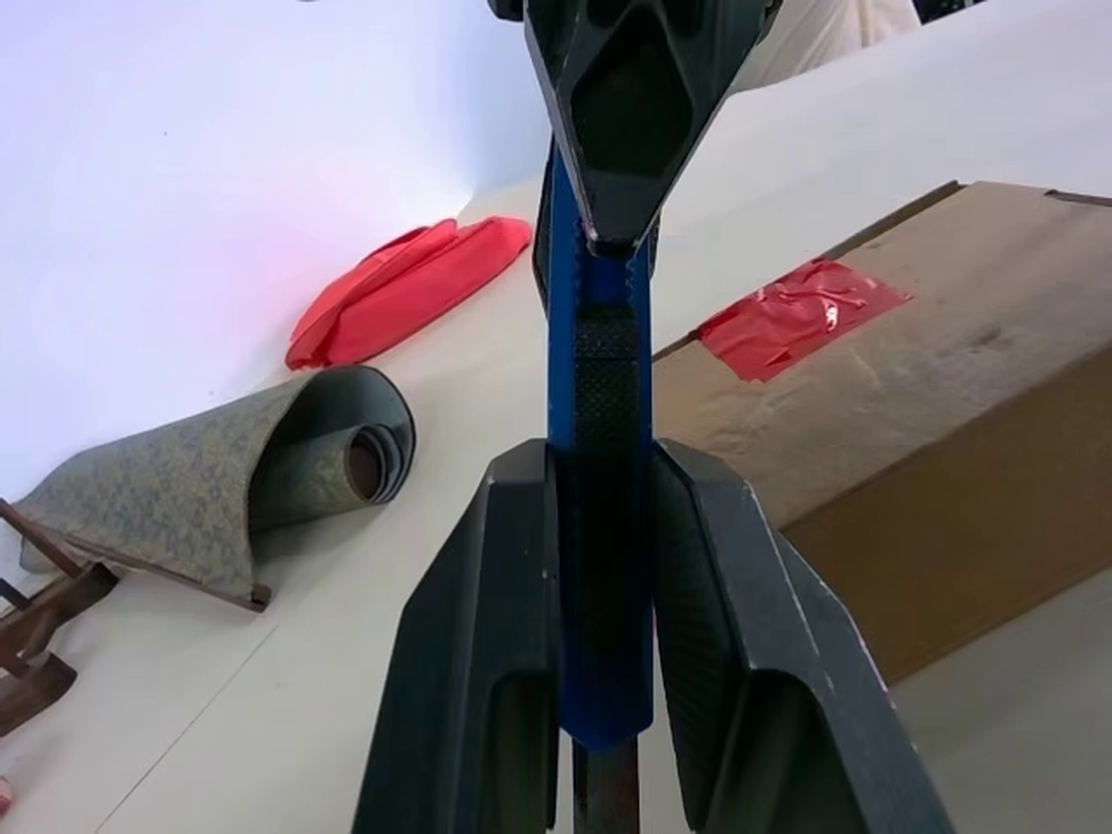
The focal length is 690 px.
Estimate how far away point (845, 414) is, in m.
0.145
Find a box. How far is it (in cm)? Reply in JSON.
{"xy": [928, 456], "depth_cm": 12.7}
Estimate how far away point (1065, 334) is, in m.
0.135
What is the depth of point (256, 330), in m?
0.686
